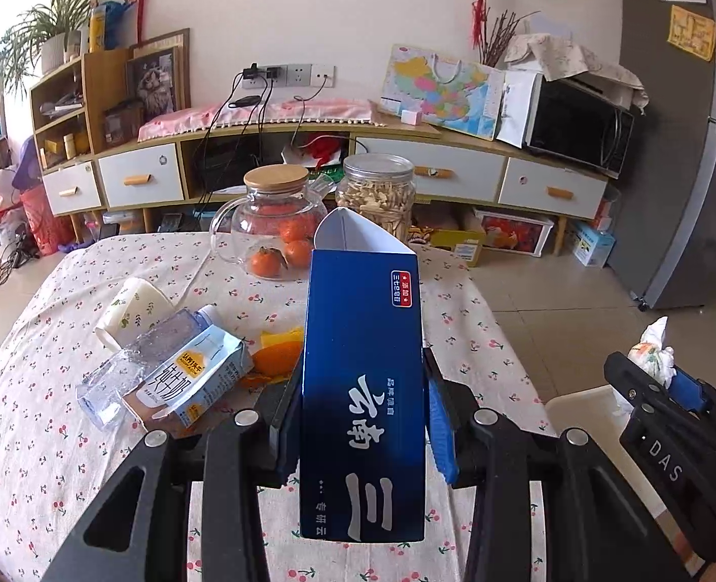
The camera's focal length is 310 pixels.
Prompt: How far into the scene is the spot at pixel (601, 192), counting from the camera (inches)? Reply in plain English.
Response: Relative to the camera, the spot at pixel (601, 192) sits at a depth of 35.1 inches.

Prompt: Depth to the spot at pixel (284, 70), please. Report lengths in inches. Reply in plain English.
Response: The distance between the camera and the spot at pixel (284, 70) comes out to 35.3 inches.

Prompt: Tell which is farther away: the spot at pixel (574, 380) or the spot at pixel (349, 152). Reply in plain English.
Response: Between the spot at pixel (574, 380) and the spot at pixel (349, 152), the more distant from the lens is the spot at pixel (349, 152).

